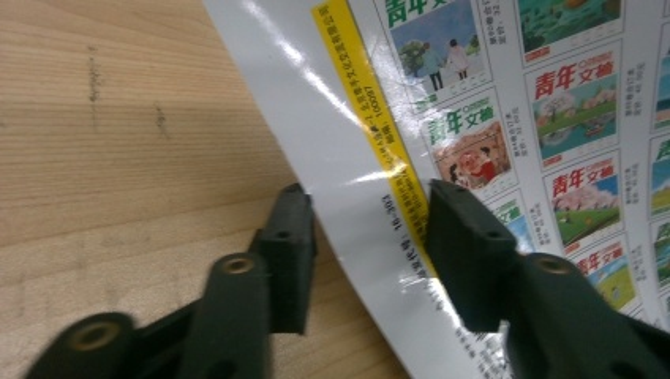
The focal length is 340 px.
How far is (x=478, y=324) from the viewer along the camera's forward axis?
0.253 feet

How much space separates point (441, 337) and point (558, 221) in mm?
72

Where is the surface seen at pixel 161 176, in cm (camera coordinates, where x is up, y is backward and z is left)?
(0.5, -12.0, 6.1)

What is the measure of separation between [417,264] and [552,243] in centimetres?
7.1

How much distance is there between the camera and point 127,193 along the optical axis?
0.112 metres

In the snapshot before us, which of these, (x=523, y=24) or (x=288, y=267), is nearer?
(x=288, y=267)

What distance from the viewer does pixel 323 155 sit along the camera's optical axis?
0.283 ft

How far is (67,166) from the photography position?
0.356ft

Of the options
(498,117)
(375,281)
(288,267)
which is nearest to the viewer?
(288,267)

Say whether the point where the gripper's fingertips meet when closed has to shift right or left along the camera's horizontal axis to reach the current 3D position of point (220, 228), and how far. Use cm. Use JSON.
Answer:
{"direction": "left", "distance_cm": 4.9}

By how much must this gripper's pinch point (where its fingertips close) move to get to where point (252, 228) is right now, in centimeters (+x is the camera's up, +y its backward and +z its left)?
(-0.6, -1.0, 4.0)

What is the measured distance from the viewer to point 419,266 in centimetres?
9.8

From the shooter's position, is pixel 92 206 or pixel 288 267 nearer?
pixel 288 267

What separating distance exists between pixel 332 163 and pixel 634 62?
0.114 meters

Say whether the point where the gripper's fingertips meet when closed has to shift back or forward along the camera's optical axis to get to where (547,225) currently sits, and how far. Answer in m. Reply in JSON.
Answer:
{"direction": "forward", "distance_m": 0.018}

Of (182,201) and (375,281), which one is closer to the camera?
(375,281)

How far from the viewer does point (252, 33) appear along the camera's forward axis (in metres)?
0.077

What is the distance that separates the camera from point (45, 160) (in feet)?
0.351

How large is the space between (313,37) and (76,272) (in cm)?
9.1

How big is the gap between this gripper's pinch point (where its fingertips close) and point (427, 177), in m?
0.026

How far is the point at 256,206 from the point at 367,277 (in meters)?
0.054

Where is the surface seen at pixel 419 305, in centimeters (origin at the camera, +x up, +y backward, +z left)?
(-3.3, -9.8, -2.4)

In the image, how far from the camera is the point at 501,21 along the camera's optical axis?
108 millimetres

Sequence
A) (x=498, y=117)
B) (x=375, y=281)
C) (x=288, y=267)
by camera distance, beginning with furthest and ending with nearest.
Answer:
(x=498, y=117), (x=375, y=281), (x=288, y=267)

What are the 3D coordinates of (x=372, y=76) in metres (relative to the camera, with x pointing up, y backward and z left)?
(0.029, -0.089, -0.009)

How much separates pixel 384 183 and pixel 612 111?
0.095m

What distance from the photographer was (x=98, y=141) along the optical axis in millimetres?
117
